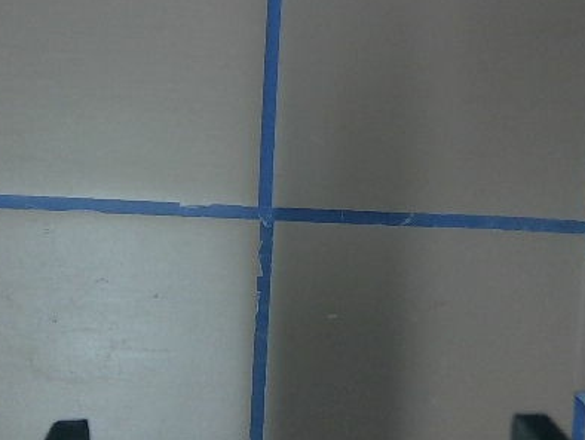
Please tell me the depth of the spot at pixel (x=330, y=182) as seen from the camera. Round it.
50 centimetres
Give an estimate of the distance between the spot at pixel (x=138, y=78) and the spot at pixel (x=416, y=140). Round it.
21 centimetres
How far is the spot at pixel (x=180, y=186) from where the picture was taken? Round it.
50 centimetres
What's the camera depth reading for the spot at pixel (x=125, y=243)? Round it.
50 centimetres
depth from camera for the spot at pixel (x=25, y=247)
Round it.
49 centimetres
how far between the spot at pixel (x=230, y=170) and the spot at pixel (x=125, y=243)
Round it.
9 centimetres
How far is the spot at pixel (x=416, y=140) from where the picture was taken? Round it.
51 centimetres
